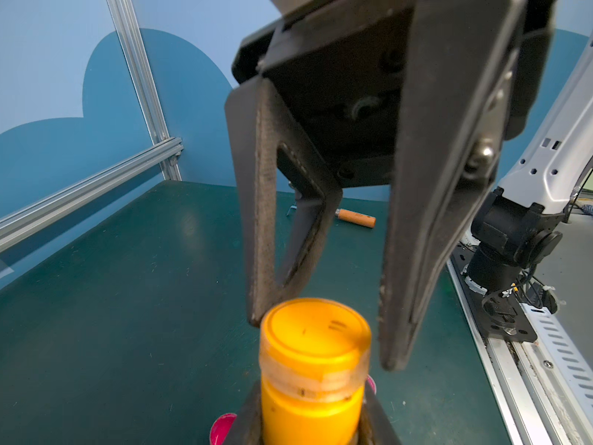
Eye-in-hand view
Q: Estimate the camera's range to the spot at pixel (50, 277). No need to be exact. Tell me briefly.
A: Depth: 41cm.
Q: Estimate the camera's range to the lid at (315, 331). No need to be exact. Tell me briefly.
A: Depth: 7cm.
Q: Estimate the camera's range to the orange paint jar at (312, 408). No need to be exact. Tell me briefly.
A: Depth: 6cm.
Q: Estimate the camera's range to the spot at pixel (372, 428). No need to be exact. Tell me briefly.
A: Depth: 7cm.
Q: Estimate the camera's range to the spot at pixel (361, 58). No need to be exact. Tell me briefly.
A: Depth: 7cm.
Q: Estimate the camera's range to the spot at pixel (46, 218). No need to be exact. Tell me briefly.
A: Depth: 43cm.
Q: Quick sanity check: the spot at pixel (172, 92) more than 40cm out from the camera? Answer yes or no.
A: yes
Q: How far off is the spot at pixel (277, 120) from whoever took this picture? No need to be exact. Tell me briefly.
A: Around 9cm.
